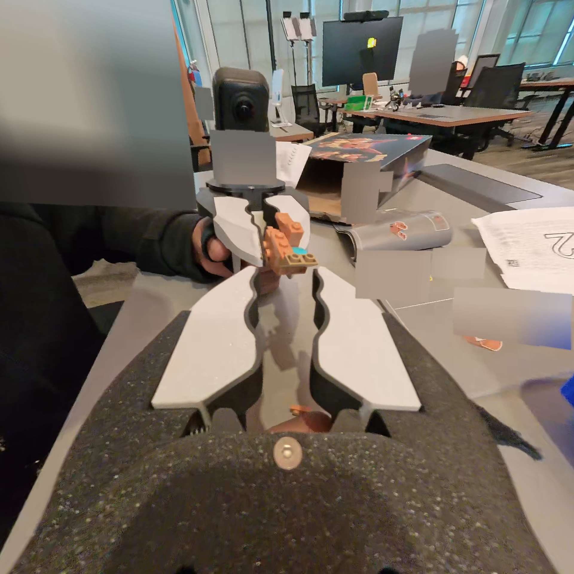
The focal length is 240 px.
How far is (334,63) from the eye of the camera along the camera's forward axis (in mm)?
4123

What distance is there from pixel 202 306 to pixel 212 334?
1.7 cm

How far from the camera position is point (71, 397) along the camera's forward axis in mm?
213

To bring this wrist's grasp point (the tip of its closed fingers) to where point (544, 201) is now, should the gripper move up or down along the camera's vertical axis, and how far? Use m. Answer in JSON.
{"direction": "up", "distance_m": 0.138}

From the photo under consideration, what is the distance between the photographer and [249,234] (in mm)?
150

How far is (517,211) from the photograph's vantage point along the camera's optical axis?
0.324 meters

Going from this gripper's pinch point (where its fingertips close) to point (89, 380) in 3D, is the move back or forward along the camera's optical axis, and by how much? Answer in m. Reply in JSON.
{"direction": "forward", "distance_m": 0.076}

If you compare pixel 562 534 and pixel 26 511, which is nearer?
pixel 562 534

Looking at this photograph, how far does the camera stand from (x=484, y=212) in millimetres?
401

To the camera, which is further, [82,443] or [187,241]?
[187,241]

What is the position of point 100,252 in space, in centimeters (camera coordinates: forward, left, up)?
(34.8, 27.0, 4.9)

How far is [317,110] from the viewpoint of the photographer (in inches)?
140.24

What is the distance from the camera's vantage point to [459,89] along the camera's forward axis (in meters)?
3.262

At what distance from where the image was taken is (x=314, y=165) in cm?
59.1

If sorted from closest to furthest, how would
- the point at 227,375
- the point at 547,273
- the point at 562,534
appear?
the point at 227,375
the point at 562,534
the point at 547,273

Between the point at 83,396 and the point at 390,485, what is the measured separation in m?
0.260

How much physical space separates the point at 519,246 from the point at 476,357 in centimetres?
19.6

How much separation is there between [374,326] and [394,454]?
0.144 ft

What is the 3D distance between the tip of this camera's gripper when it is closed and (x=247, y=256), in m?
0.026

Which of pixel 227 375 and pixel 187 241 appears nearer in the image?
pixel 227 375

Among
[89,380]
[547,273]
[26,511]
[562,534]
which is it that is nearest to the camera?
[562,534]

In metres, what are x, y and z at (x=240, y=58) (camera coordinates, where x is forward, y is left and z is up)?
(4.952, 0.962, 4.706)

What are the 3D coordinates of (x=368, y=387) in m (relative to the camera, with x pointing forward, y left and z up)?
(0.067, -0.023, -0.028)

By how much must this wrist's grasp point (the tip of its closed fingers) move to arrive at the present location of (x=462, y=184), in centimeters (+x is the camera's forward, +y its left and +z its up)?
(36.2, -36.9, 20.7)

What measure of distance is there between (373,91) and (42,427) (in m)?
3.925

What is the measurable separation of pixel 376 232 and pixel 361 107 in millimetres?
3860

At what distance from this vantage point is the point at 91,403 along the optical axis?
20.2 cm
